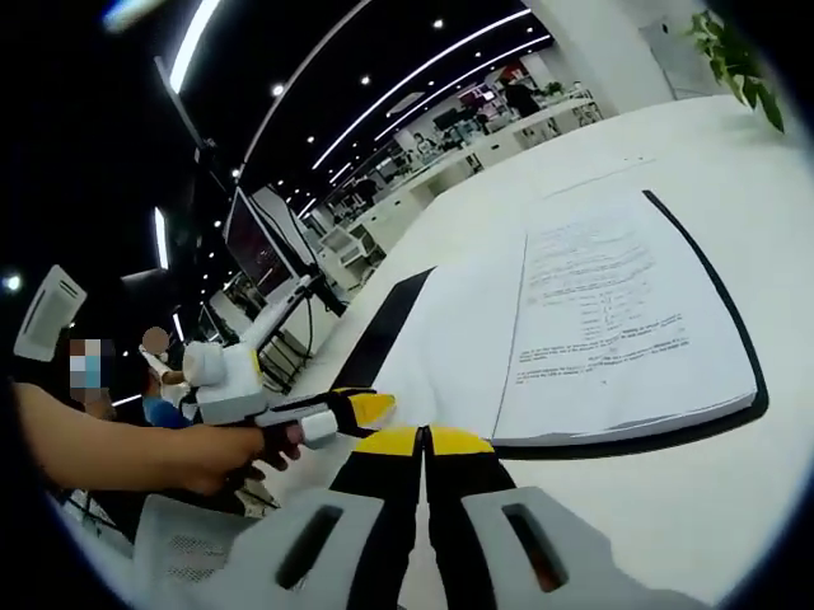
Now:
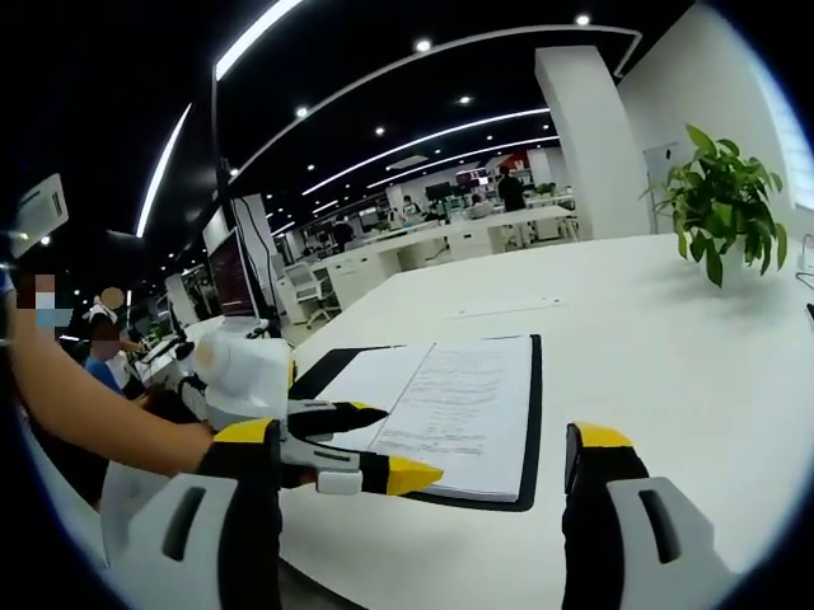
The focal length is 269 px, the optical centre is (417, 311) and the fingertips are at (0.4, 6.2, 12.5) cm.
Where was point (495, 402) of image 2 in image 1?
[658, 266]
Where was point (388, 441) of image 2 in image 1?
[533, 369]
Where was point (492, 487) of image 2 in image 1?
[728, 389]
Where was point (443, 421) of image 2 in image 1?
[603, 313]
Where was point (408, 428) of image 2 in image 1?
[556, 340]
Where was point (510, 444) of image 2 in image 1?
[715, 314]
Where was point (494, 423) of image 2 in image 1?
[679, 293]
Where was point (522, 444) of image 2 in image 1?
[726, 311]
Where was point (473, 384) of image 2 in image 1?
[612, 256]
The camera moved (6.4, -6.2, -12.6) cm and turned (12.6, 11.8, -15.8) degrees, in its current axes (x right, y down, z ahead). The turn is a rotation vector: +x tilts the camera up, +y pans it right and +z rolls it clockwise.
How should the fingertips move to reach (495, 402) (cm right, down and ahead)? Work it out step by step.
In image 1: (658, 266)
Lens distortion: too large to triangulate
Depth by eye ~ 31.3 cm
Right of the camera ~ 9.7 cm
Down from the camera ~ 11.3 cm
From the fingertips = (right, down, depth) - fingertips = (9.7, 11.3, 31.3) - (0.4, 6.2, 12.5) = (9.3, 5.1, 18.8) cm
Between the fingers? no
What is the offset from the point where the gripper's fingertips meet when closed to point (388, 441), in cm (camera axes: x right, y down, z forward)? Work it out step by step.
In image 1: (533, 369)
Lens distortion: too large to triangulate
Depth by eye ~ 30.1 cm
Right of the camera ~ -3.6 cm
Down from the camera ~ 16.0 cm
From the fingertips = (right, down, depth) - fingertips = (-3.6, 16.0, 30.1) - (0.4, 6.2, 12.5) = (-4.0, 9.8, 17.6) cm
Between the fingers? no
